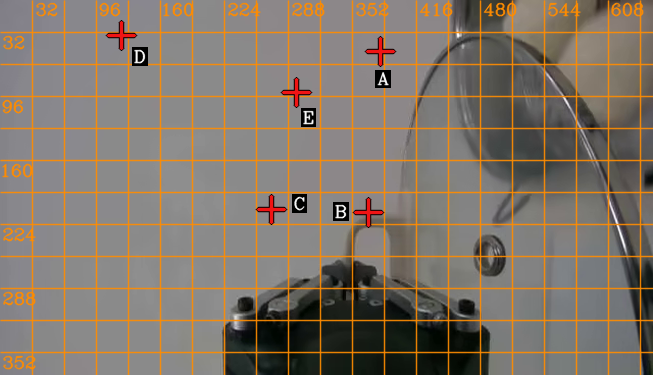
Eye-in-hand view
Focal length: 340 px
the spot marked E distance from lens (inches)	20
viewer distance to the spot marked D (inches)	20
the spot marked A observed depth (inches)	20
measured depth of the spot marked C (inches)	21
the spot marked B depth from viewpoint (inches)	21
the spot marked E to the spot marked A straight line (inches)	6
